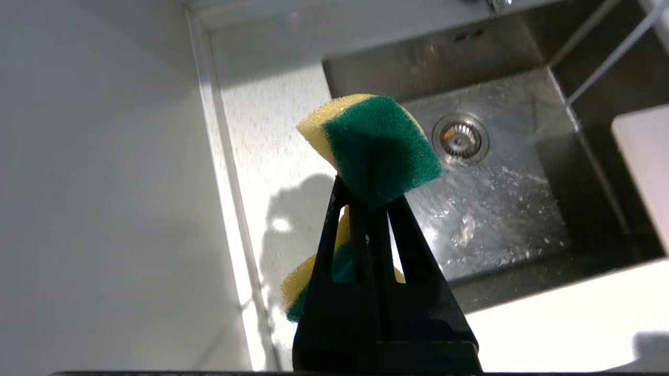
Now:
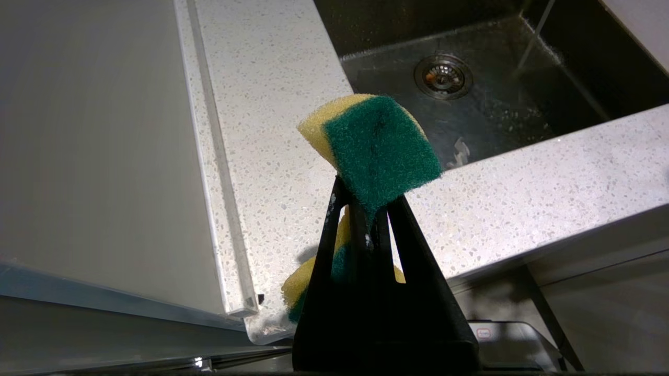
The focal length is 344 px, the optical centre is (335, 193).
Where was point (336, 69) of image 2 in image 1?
hidden
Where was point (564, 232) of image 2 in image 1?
out of view
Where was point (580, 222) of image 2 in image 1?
out of view
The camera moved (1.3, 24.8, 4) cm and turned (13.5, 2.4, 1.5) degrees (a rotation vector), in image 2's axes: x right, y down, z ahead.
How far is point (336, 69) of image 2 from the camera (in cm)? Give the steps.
Match in image 1: hidden, so can't triangulate
Estimated depth ≈ 38.6 cm
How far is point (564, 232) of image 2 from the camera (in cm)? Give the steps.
Match in image 1: out of view, so can't triangulate
Estimated depth ≈ 26.3 cm
